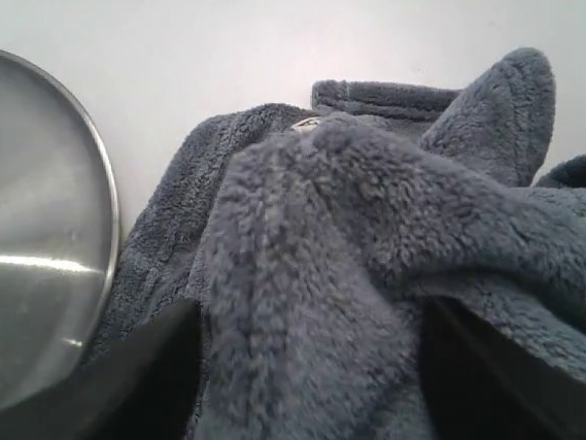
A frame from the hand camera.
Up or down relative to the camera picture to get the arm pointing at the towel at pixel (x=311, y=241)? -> Up.
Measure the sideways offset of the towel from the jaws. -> 0.1 centimeters to the left.
